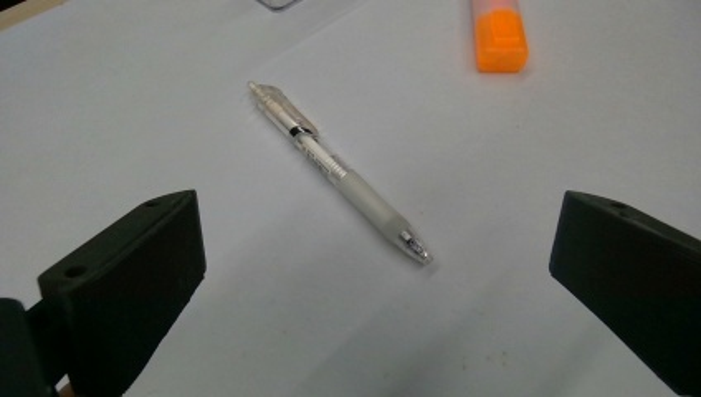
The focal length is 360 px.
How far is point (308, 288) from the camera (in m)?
0.153
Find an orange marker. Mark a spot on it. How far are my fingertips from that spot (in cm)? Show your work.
Where the fingertips would meet: at (383, 219), depth: about 11.2 cm
Orange marker: at (500, 32), depth: about 19.9 cm
Forward = object depth - fingertip depth = 19.9 - 11.2 = 8.7 cm
Right of the fingertips: about 7.4 cm
Down from the fingertips: about -9.9 cm
Straight-line distance = sqrt(forward^2 + right^2 + down^2) = sqrt(8.7^2 + 7.4^2 + (-9.9)^2) = 15.1 cm
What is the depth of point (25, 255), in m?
0.178
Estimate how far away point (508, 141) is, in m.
0.180
